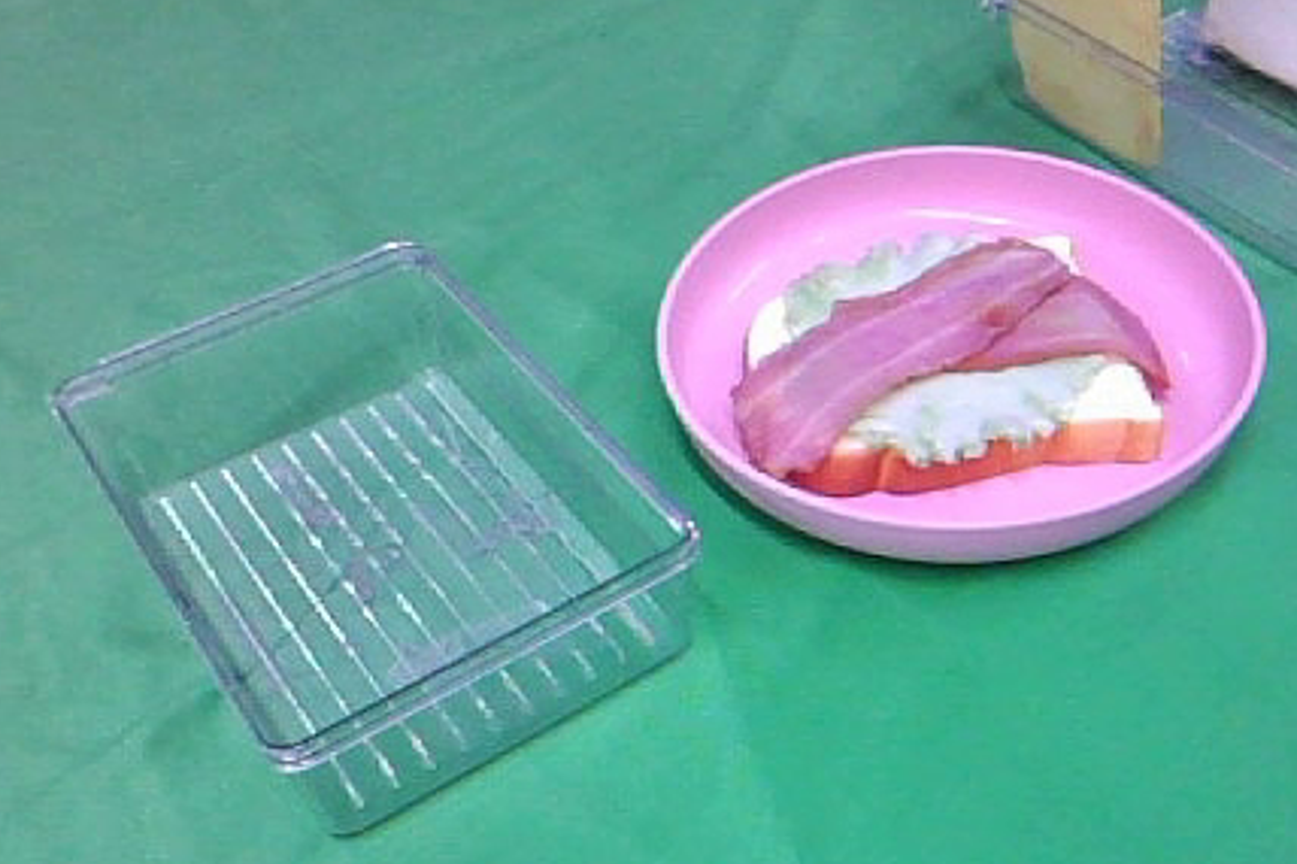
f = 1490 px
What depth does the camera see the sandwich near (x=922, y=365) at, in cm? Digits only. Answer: 50.9
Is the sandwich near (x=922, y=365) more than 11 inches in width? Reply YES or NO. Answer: NO.
